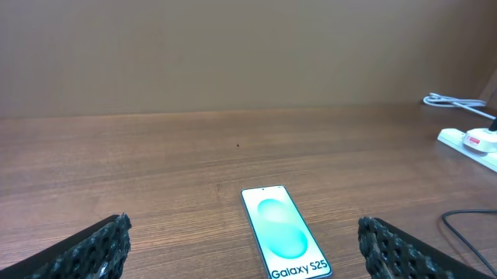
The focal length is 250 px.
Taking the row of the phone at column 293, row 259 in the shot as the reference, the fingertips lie above it.
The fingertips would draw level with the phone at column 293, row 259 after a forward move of 11.9cm.
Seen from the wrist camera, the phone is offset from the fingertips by 5.0cm right.
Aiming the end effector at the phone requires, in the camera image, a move down.
